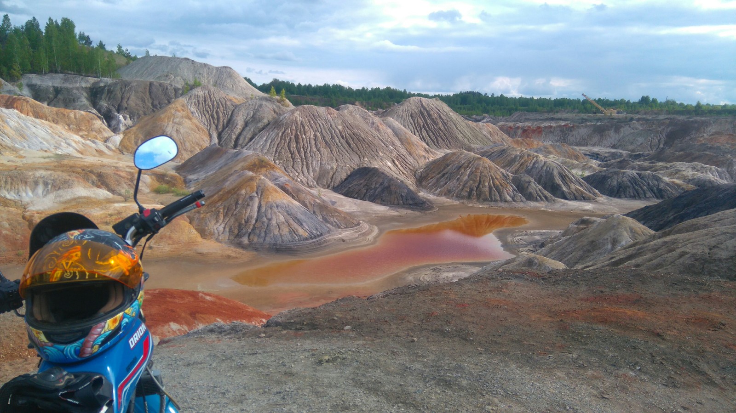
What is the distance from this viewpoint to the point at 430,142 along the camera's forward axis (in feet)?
256

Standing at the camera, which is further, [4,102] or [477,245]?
[4,102]

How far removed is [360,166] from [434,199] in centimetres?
995

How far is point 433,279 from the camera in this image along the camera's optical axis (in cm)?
2322

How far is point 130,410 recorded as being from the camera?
2307 millimetres

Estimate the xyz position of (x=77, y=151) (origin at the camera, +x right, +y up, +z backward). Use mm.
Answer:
(-26152, 4962, -40281)

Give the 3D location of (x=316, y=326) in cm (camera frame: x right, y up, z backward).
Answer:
(-109, -255, -950)

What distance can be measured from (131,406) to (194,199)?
4.63 feet

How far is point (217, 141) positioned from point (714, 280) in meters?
56.7

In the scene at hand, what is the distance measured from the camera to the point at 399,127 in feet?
225

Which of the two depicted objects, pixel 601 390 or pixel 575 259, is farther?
pixel 575 259

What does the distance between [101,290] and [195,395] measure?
4.01 meters

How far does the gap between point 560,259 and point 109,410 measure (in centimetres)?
2307

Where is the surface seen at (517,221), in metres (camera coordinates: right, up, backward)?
(14.15, -1.43, -42.34)

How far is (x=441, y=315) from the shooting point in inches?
378

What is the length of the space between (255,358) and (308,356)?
869mm

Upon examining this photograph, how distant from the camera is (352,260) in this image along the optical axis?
27266 mm

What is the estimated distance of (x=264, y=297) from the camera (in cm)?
2103

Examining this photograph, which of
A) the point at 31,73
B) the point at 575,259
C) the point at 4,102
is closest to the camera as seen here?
the point at 575,259

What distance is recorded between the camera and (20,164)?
31734mm

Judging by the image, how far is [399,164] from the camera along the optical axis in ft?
194

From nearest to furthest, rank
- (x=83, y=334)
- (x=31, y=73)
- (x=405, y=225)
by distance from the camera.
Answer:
(x=83, y=334), (x=405, y=225), (x=31, y=73)

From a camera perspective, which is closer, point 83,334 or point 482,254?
point 83,334
